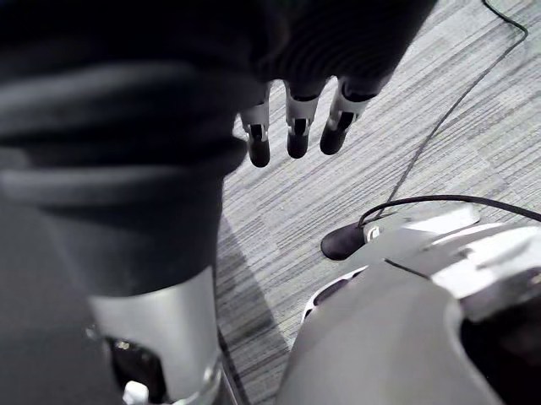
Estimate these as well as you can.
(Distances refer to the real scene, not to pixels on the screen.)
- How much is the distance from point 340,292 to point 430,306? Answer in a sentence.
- Point 430,306 lies at a distance from point 340,292 of about 0.070 m.
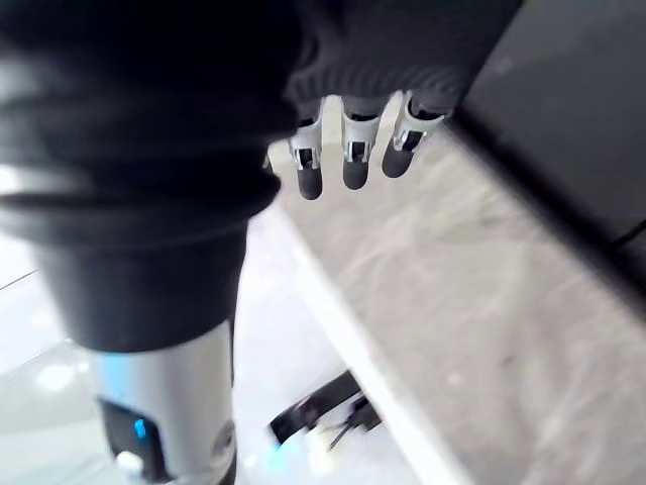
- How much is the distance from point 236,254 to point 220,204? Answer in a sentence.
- Point 220,204 lies at a distance from point 236,254 of about 0.018 m.
